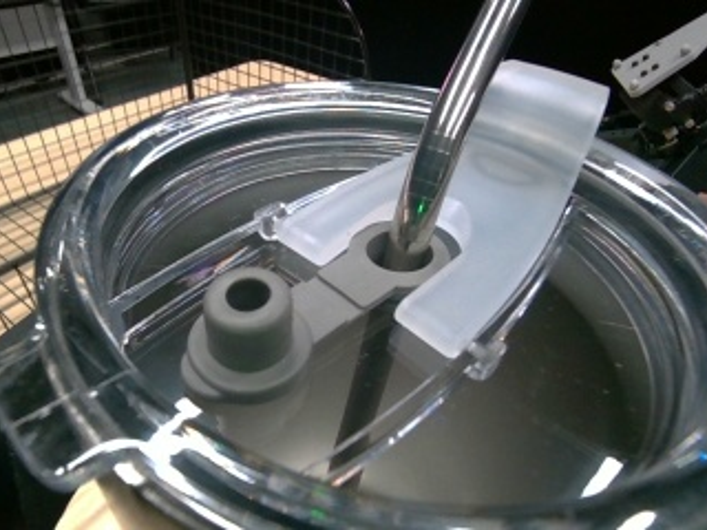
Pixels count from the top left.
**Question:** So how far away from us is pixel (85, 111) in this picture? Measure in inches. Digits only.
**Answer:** 73.8

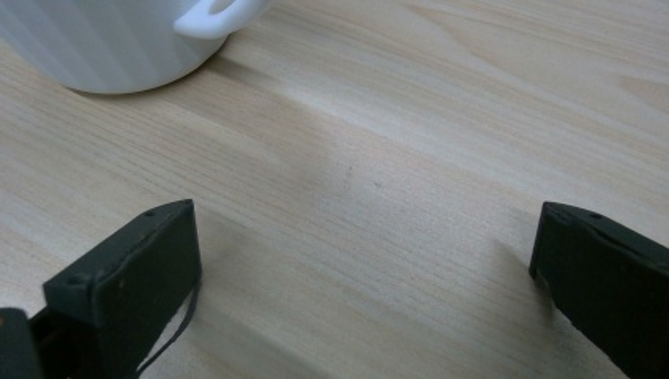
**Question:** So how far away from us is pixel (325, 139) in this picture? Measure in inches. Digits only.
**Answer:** 4.7

